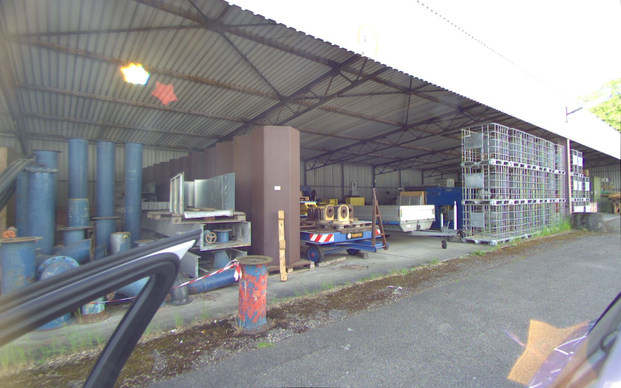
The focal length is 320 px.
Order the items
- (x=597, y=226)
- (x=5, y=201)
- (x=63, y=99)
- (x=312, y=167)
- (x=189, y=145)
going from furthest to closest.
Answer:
(x=312, y=167)
(x=189, y=145)
(x=597, y=226)
(x=63, y=99)
(x=5, y=201)

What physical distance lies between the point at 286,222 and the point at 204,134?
11173 mm

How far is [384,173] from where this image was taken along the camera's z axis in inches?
1129

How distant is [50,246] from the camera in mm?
5150

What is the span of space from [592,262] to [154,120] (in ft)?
48.7

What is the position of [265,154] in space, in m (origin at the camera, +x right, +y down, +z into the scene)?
(-0.75, -0.63, 5.94)

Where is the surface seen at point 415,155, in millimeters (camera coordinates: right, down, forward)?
(8338, -2562, 24528)

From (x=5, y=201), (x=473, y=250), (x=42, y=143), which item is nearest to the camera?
(x=5, y=201)

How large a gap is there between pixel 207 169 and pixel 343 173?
17917mm

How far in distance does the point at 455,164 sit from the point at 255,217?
3036cm

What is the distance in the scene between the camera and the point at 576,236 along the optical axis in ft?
37.1

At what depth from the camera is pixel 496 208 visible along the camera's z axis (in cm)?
1129

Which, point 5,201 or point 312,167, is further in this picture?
point 312,167

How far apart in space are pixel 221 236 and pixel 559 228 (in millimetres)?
13114

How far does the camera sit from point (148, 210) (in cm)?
830

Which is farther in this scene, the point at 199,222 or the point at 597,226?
the point at 597,226

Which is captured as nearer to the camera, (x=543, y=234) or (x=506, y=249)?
(x=506, y=249)

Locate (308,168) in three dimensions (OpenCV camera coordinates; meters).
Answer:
(0.11, -1.54, 23.32)

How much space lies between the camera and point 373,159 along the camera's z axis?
2586cm

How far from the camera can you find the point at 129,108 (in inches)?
469

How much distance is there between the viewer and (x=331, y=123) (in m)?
15.6

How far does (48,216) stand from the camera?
5.11 m

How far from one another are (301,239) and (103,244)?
363 cm
